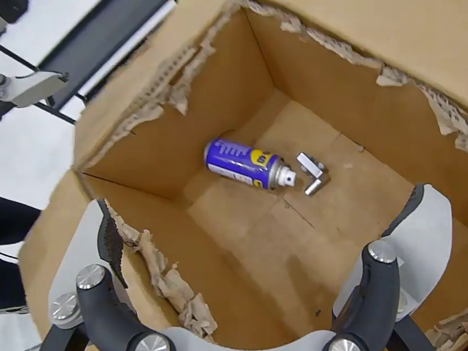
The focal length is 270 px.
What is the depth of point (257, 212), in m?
0.338
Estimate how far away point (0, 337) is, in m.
1.322
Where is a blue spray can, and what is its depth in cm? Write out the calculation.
Pixel: (253, 166)
Opposite edges: (204, 153), (295, 179)
Span in the image = √((295 − 204)² + (179 − 153)²) = 95 px
Physical span ≈ 11.6 cm
Depth = focal length × physical span ÷ span in the image = 270 × 11.6 ÷ 95 = 33.0 cm
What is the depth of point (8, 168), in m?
1.565
